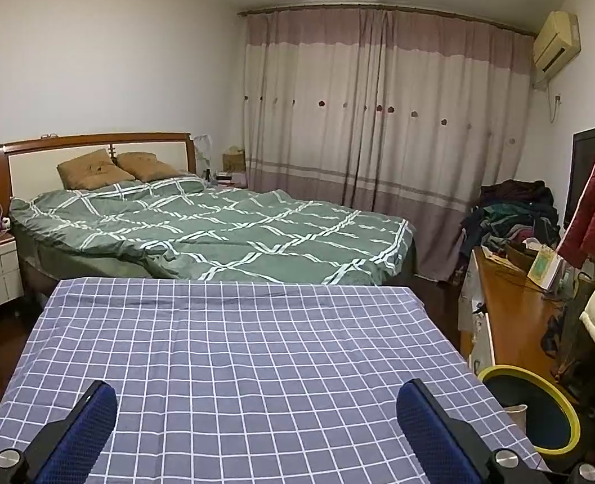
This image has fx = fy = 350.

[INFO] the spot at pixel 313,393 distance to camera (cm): 38.1
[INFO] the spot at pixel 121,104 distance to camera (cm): 239.7
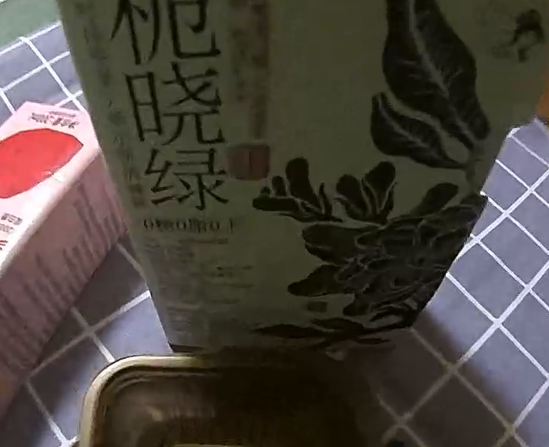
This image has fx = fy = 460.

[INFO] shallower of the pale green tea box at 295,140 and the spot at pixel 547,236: pale green tea box at 295,140
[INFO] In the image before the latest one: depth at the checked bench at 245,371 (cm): 40.1
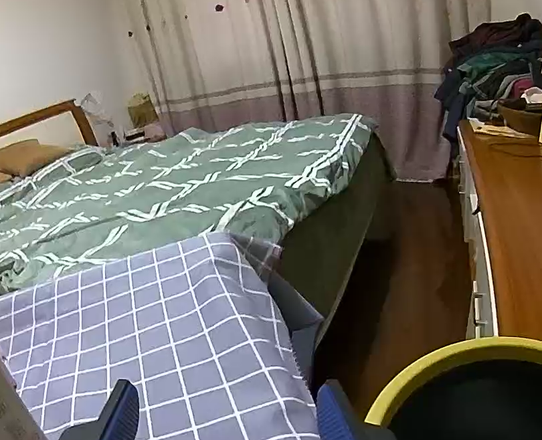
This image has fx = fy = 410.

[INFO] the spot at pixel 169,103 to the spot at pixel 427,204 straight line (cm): 217.7
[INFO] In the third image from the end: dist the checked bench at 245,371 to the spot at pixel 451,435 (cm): 36.0
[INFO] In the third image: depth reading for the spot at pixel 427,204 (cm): 248.9
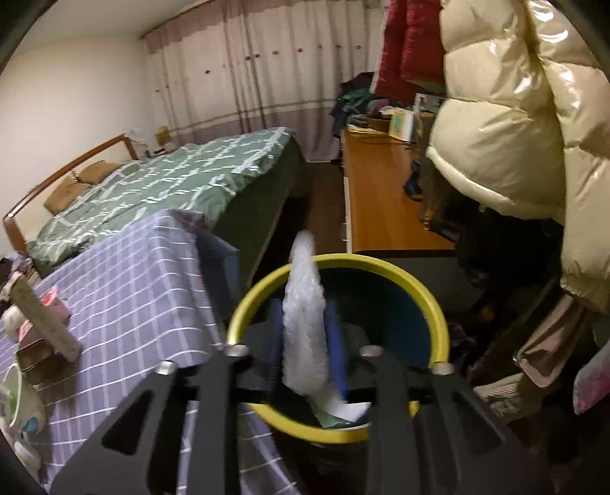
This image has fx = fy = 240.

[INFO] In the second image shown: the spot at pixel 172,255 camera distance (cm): 9.8
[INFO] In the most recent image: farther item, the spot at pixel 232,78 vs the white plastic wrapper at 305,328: spot at pixel 232,78
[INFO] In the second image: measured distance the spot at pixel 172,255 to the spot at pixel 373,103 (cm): 5.4
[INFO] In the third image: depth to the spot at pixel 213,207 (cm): 106.6
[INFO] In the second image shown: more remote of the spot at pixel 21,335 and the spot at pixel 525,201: spot at pixel 525,201
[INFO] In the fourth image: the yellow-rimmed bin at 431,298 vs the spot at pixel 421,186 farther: spot at pixel 421,186
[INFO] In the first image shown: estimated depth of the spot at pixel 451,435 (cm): 7.5
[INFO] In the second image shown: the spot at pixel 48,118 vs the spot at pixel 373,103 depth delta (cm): 7.5
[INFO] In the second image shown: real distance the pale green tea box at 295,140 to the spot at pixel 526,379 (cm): 12.1
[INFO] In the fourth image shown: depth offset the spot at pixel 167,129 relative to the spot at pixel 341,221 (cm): 86.3
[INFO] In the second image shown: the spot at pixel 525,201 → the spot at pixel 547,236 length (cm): 1.9
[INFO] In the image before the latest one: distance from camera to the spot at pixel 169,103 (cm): 330.0
